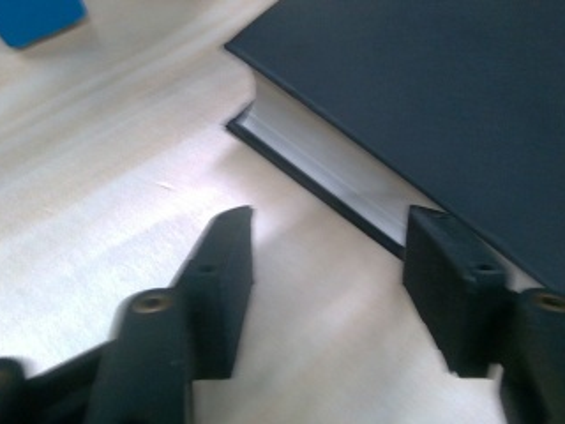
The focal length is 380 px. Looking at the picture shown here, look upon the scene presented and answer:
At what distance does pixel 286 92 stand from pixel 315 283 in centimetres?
6.0

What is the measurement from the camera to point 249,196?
0.431 feet

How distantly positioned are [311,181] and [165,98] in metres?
0.06

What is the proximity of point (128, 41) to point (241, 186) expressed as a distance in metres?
0.07

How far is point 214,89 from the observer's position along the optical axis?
143mm

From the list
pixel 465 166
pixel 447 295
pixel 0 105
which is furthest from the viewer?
pixel 0 105

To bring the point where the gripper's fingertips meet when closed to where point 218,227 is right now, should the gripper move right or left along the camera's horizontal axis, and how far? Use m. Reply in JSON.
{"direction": "left", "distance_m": 0.028}

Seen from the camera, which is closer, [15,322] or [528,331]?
[528,331]

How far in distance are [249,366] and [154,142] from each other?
79 millimetres

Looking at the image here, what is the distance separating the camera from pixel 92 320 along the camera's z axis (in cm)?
11.0

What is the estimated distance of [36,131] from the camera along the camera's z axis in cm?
12.5

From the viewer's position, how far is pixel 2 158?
0.12m

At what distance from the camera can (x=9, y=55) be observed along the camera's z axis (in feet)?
0.43

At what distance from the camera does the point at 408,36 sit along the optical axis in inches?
4.80

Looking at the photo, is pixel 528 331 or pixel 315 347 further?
pixel 315 347

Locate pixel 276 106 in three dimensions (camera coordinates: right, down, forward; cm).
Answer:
(-0.2, -3.2, 11.9)

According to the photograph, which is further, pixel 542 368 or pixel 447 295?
pixel 447 295

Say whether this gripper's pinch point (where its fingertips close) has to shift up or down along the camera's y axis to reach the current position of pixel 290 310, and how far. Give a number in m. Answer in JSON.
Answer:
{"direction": "down", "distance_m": 0.023}

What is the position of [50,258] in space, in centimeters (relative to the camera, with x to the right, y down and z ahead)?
(-6.8, 1.4, 11.3)

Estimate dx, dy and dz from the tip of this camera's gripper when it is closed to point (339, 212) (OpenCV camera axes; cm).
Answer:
(0.7, -0.7, 2.0)

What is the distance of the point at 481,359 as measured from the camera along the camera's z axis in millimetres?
72

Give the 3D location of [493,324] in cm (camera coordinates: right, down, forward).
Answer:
(3.9, 2.1, 6.9)

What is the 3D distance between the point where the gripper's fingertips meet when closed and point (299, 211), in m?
0.02

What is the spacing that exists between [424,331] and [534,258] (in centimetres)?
5.0

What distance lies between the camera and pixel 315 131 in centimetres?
11.6

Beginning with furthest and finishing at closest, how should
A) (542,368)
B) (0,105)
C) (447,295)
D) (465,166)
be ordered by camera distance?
1. (0,105)
2. (465,166)
3. (447,295)
4. (542,368)

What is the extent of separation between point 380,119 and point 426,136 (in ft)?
0.05
